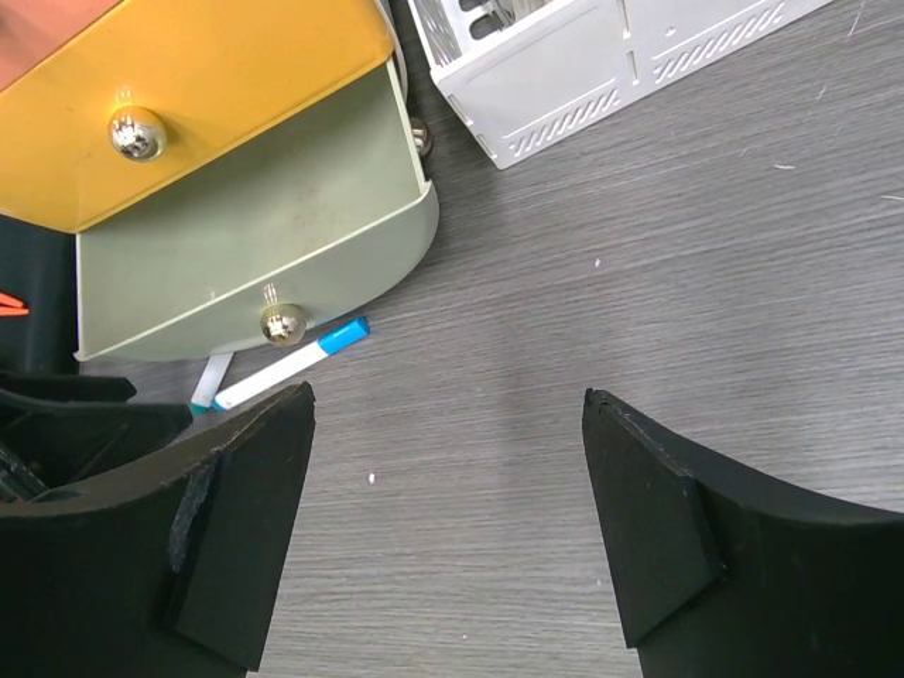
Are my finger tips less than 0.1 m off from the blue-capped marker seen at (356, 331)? no
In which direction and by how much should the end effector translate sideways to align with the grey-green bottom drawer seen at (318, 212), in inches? 3.2 in to the left.
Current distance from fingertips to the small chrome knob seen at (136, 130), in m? 0.188 m from the fingertips.
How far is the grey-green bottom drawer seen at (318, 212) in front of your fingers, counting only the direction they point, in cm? 19.2 cm ahead.
